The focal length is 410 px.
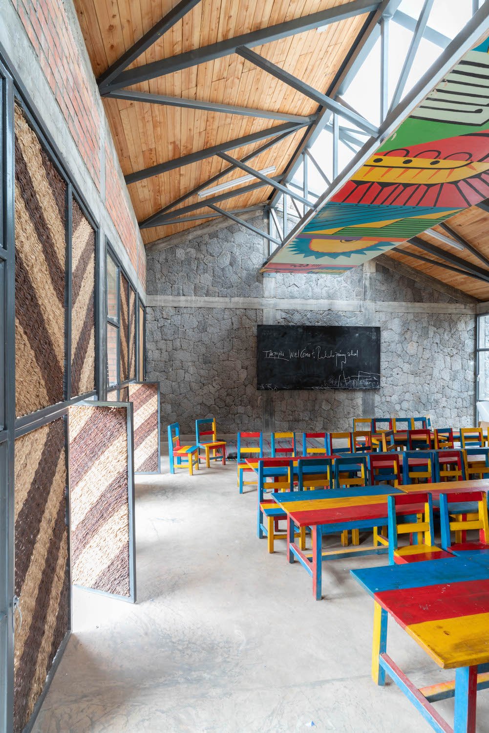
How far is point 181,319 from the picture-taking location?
8.75 metres

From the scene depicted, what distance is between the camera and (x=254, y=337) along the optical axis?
903cm

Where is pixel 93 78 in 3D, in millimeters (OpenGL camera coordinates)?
(-1228, 2332, -3334)

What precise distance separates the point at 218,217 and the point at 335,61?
4397 mm

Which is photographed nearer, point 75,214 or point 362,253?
point 75,214

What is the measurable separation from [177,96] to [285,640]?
15.9ft

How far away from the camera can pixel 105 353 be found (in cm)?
372

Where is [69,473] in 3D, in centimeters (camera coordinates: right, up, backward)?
(-121, -74, -283)

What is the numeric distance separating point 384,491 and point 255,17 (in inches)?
163

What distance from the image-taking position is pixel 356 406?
9.38 meters

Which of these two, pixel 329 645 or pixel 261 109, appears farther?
pixel 261 109

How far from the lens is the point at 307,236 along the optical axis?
5945 mm

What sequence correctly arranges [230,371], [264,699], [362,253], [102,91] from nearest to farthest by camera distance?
[264,699], [102,91], [362,253], [230,371]

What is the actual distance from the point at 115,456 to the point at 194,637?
1.28 metres

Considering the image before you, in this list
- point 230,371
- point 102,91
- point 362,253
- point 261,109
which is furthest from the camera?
point 230,371

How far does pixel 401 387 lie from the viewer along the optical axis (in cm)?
957

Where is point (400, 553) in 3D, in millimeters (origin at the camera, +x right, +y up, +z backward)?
(1021, -1228, -2693)

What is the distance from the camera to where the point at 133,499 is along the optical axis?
2.92m

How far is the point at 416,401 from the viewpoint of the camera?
31.5 feet

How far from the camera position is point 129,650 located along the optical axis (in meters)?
2.44

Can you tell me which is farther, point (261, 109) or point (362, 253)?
point (362, 253)

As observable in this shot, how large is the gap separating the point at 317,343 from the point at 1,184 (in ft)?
26.4

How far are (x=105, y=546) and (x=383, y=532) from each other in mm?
2590
